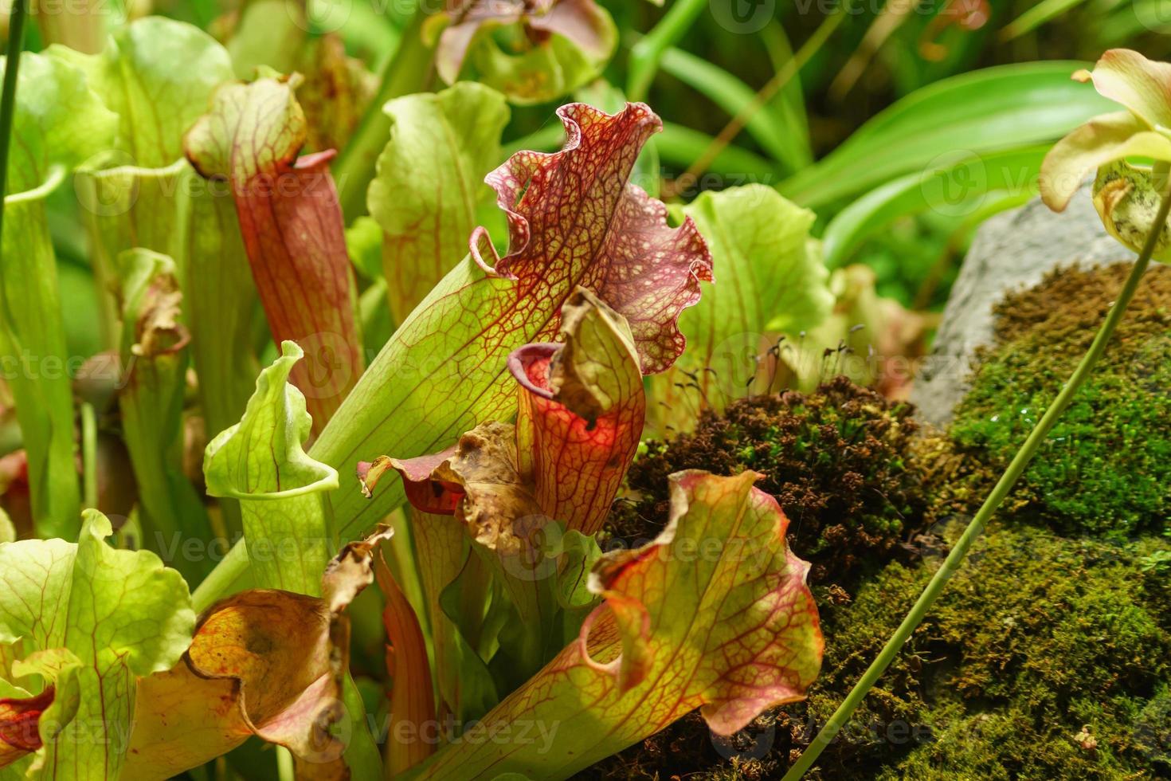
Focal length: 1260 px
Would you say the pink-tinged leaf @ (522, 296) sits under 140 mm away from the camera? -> no
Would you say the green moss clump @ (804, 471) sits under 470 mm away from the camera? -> yes
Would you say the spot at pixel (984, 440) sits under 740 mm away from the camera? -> yes
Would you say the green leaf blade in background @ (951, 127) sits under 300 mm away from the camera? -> no
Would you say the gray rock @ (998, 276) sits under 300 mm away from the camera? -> no
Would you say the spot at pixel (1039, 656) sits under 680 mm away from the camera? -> yes
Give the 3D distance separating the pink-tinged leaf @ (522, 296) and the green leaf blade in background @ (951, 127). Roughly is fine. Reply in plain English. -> The distance of the pink-tinged leaf @ (522, 296) from the green leaf blade in background @ (951, 127) is about 263 mm.
